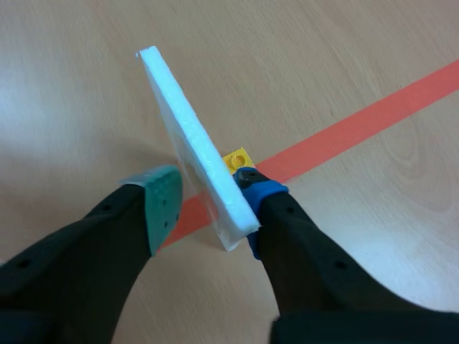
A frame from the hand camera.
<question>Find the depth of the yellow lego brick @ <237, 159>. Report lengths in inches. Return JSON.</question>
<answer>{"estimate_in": 6.8}</answer>
